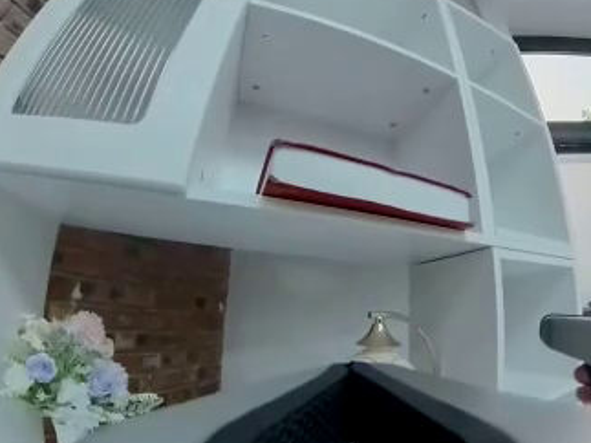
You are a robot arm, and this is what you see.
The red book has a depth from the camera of 29.6 cm.
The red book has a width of 6.0 cm.
